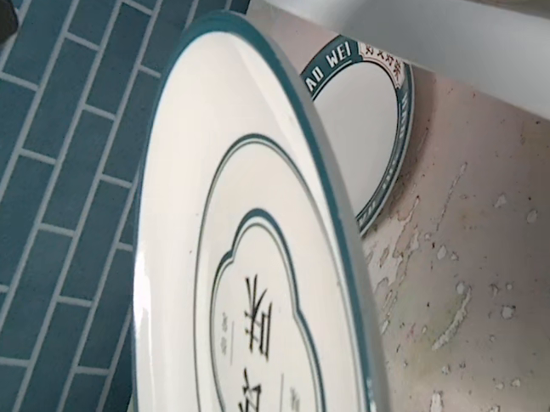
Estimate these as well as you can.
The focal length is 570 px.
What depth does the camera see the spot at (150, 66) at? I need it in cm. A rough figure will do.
70cm
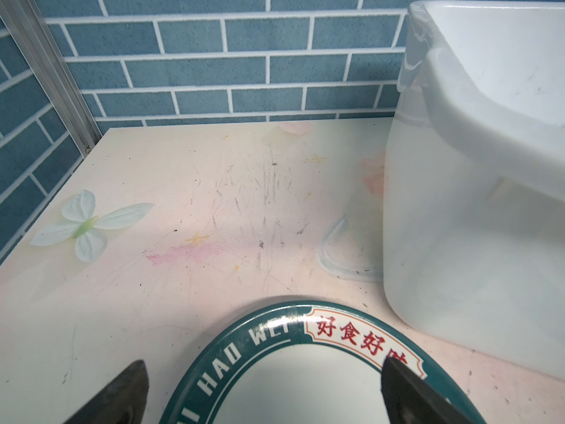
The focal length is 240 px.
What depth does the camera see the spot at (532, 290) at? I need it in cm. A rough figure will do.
11cm
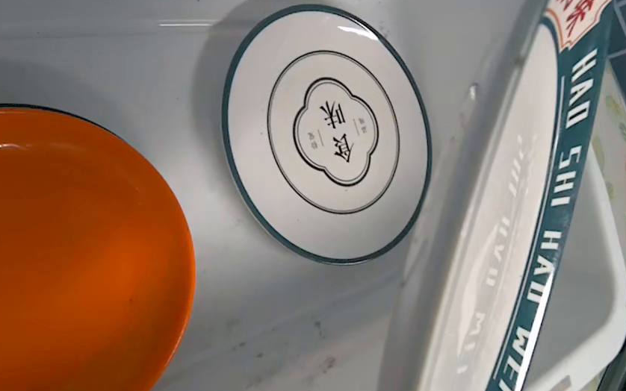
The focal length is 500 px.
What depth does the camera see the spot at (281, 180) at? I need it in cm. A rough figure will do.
36cm
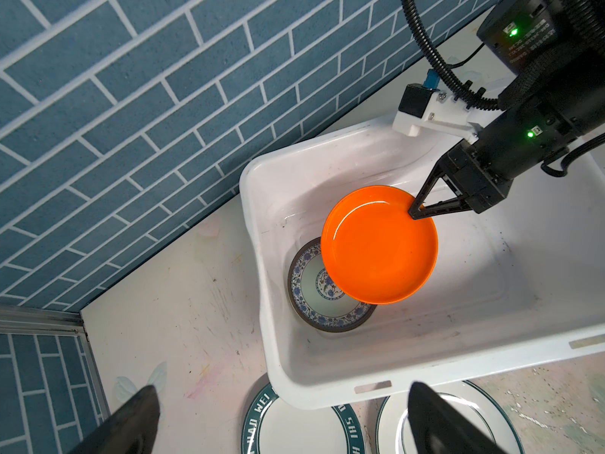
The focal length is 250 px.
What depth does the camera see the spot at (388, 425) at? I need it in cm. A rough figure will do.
35cm
